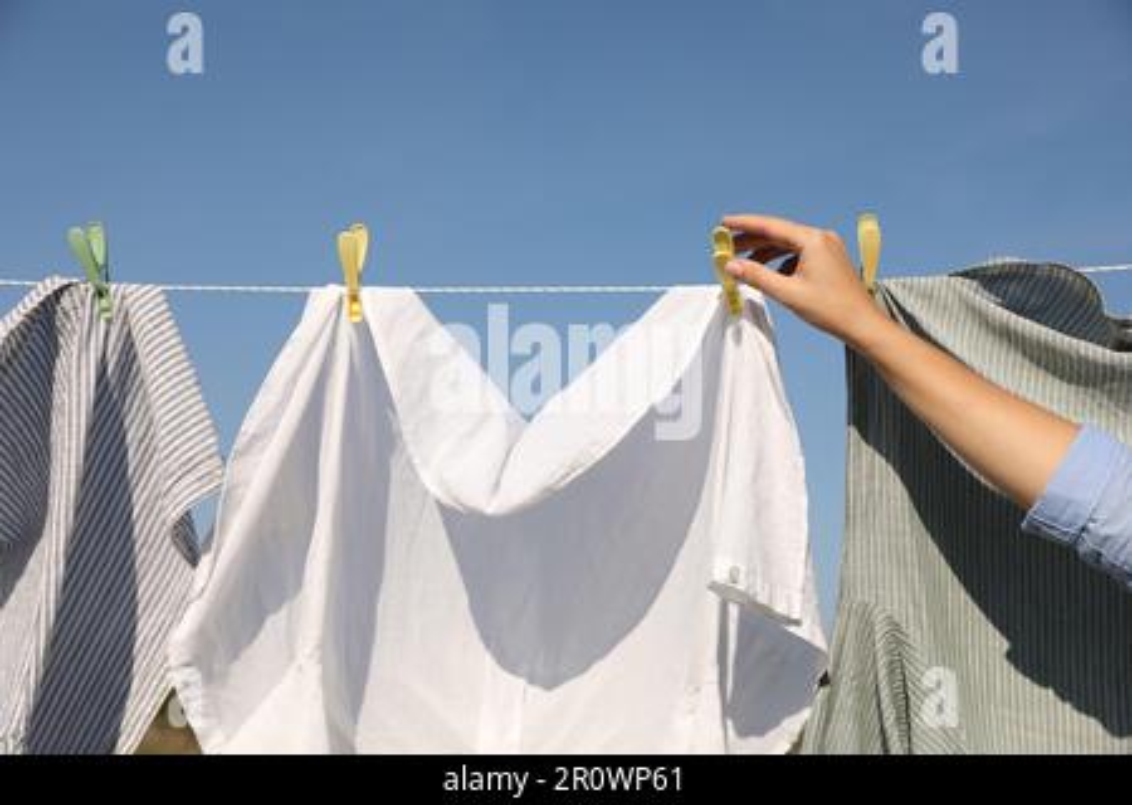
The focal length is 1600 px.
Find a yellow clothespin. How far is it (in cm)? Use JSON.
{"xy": [353, 265], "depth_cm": 121.4}
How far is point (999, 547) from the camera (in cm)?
121.9
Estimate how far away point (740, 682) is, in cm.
119.8
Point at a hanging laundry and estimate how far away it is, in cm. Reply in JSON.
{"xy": [509, 549], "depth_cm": 124.0}
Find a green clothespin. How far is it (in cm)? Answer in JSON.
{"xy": [94, 262], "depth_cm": 122.4}
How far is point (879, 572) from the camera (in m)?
1.208
